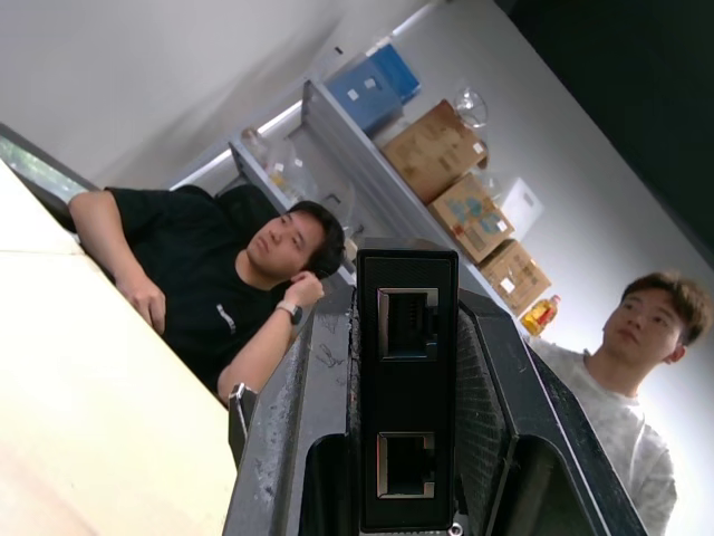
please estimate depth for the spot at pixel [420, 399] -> 0.082 m
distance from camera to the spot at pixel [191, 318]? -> 0.952 m
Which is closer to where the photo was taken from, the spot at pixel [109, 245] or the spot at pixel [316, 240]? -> the spot at pixel [109, 245]
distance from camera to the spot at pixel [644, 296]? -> 1.034 m
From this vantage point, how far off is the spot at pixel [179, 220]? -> 1.031 m
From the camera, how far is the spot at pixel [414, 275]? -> 0.082 m
